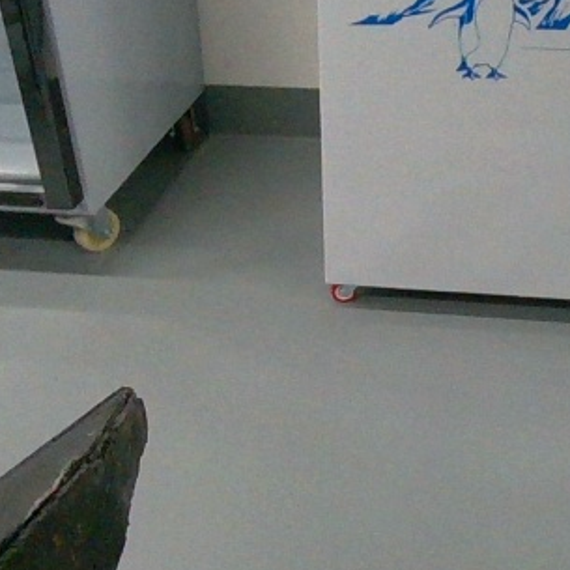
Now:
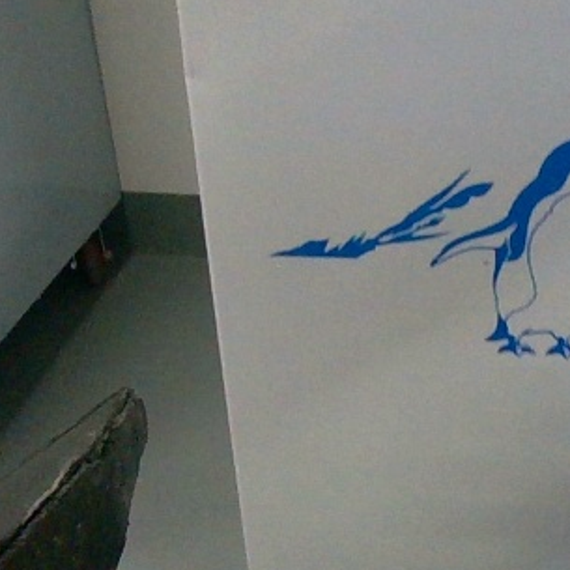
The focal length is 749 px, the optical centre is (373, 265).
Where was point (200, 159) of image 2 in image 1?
moved
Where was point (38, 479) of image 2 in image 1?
on the gripper
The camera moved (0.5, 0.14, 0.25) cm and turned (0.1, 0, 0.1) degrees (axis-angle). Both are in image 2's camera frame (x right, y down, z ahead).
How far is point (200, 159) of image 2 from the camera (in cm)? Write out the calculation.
Match in image 1: it moved, so can't triangulate
Depth ≈ 36.0 cm
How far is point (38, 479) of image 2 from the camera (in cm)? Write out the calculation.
Match in image 1: it moves with the camera, so can't triangulate
Depth ≈ 7.8 cm
